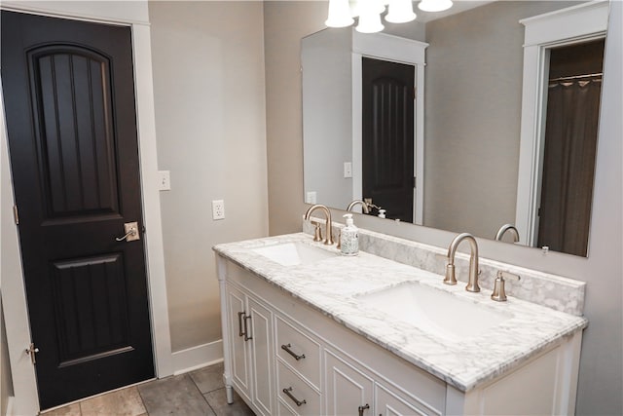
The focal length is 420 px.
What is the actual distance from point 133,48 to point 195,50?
351 millimetres

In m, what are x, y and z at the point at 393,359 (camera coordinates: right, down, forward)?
(0.22, 0.41, 1.14)

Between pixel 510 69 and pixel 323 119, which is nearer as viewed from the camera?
pixel 510 69

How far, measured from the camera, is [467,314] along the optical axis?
1.41 m

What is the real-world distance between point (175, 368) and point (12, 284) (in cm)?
105

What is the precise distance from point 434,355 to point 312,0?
1.96 metres

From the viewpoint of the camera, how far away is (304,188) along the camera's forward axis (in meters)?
2.54

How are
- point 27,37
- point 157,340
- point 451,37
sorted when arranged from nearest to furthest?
point 451,37, point 27,37, point 157,340

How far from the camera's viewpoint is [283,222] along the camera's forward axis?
2.77 m

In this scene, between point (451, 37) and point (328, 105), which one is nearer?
point (451, 37)

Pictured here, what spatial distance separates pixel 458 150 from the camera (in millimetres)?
1602

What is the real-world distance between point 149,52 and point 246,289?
1436 mm

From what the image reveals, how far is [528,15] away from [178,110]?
1877mm

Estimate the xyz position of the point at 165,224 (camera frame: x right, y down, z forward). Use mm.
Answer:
(-874, 99, 2539)

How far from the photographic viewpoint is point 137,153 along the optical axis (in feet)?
7.84

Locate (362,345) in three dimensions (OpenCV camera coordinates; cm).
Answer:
(15, 41, 125)

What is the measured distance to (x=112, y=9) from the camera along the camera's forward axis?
2.22m

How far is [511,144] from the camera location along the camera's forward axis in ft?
4.65

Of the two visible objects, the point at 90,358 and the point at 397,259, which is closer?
the point at 397,259

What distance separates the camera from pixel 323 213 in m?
2.41

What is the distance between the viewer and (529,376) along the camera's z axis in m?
1.15

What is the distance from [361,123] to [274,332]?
1060 mm

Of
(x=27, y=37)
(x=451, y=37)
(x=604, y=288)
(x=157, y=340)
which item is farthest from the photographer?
(x=157, y=340)
